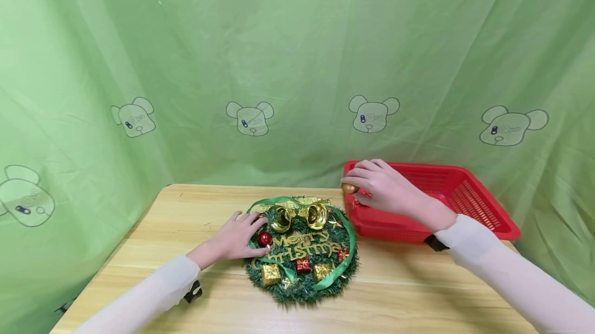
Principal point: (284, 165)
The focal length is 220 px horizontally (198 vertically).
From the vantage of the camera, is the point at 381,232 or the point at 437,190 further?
the point at 437,190

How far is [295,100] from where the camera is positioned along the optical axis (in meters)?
0.564

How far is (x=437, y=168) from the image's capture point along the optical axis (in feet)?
2.138

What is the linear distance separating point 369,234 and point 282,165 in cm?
33.1

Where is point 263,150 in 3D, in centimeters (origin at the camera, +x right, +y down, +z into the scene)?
(-6.2, -4.9, 67.8)

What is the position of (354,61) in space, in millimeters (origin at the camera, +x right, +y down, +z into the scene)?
(157, -258, 499)

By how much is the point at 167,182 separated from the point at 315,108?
56.4 centimetres

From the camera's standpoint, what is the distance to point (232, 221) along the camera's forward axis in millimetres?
533

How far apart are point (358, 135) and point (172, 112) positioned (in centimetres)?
50.7

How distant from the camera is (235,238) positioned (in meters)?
0.500

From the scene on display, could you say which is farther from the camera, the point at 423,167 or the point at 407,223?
the point at 423,167

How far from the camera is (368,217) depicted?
1.960ft

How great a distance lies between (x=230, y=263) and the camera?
0.543 m

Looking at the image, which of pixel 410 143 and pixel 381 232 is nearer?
pixel 381 232

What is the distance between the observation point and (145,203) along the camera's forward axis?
0.670m

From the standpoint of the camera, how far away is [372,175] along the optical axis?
0.404 meters

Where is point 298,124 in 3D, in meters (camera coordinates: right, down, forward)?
(0.039, -0.126, 0.614)

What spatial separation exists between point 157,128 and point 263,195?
381 mm

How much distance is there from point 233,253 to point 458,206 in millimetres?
630

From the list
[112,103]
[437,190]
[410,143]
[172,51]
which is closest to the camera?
[172,51]

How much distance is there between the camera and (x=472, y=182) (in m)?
0.610

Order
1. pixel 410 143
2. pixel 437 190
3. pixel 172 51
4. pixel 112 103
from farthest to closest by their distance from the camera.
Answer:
1. pixel 437 190
2. pixel 410 143
3. pixel 112 103
4. pixel 172 51

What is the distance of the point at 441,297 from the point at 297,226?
1.123 feet
